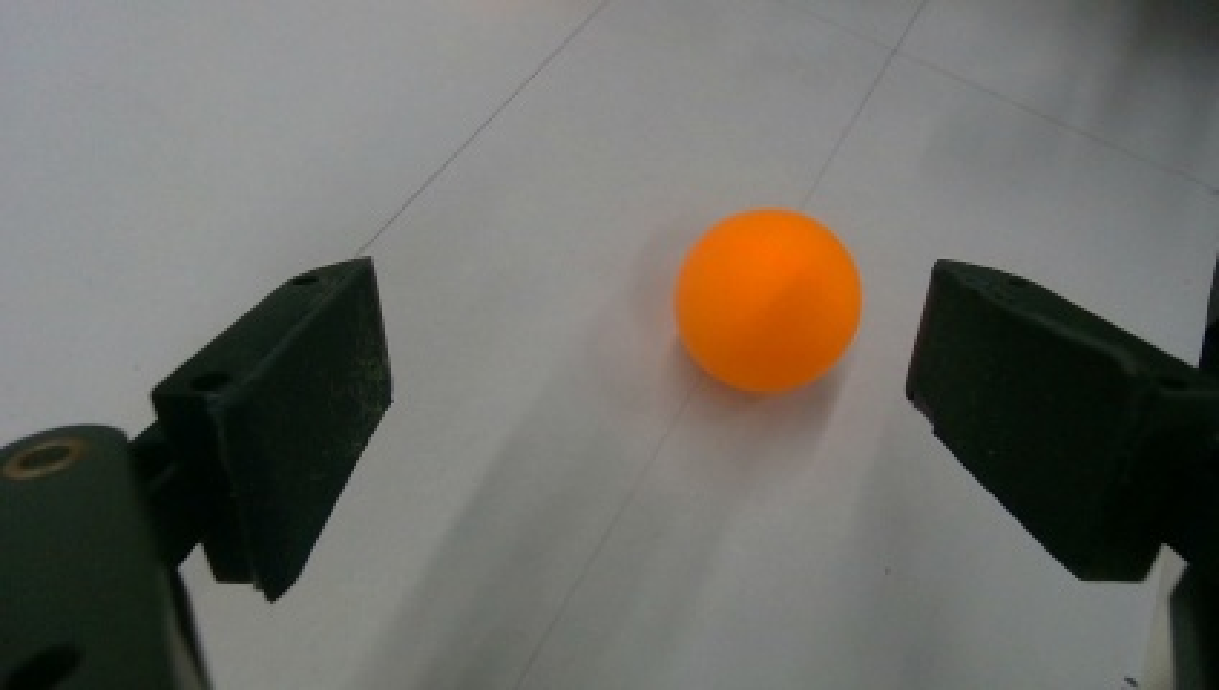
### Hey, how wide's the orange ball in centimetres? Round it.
Probably around 4 cm.

